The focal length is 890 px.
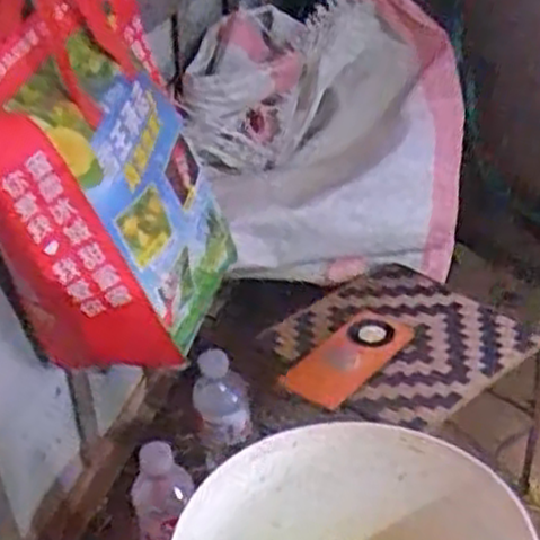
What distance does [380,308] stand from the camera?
1001 millimetres

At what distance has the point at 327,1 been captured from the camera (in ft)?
3.85

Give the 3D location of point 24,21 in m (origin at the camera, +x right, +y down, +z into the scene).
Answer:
(-0.205, -0.208, 0.753)

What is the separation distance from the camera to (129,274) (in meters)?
0.78

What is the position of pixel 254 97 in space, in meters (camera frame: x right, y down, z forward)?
(-0.019, -0.206, 1.063)

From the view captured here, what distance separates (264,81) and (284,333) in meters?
0.31

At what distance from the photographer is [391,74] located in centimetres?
113.5

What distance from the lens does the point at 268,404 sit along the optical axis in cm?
98.8

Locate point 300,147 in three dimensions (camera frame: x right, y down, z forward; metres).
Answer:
(0.038, -0.153, 1.103)

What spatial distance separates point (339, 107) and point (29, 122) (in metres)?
0.54

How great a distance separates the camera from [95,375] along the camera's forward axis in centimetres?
100.7

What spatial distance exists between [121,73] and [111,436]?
1.560 feet

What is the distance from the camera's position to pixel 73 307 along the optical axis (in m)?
0.78

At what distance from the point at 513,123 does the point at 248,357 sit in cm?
65.6

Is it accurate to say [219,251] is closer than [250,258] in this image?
Yes

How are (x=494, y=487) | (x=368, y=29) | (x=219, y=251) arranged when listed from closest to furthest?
(x=494, y=487), (x=219, y=251), (x=368, y=29)

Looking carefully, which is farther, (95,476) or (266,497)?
(95,476)

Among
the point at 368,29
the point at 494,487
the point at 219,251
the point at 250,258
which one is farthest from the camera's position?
the point at 368,29

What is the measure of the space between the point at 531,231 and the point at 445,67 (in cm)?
47.9

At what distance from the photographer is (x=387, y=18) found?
3.693ft

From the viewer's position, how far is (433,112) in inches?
43.56

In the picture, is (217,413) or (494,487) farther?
(217,413)

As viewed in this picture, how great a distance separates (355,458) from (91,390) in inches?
14.94
